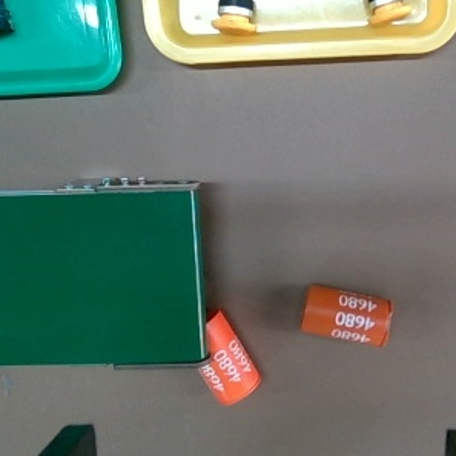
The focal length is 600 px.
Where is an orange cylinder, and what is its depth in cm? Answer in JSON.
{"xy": [337, 313], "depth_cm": 53.8}
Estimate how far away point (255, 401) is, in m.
0.601
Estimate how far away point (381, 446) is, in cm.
61.4
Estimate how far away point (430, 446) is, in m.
0.615
